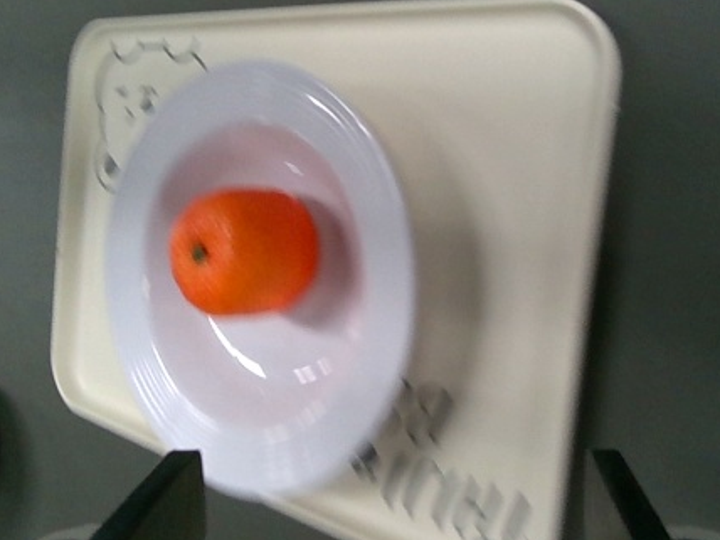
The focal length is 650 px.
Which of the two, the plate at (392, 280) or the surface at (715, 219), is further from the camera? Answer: plate at (392, 280)
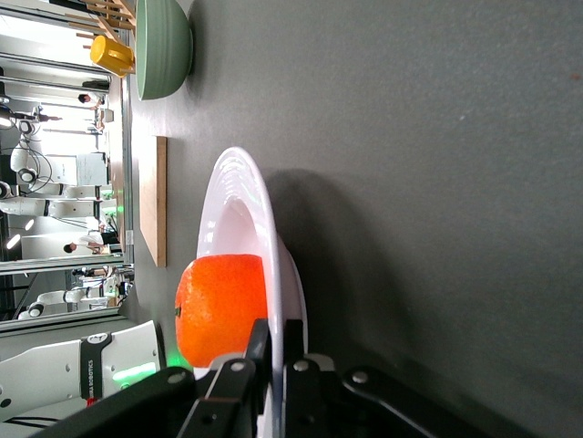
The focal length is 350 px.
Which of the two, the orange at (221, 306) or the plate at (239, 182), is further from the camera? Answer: plate
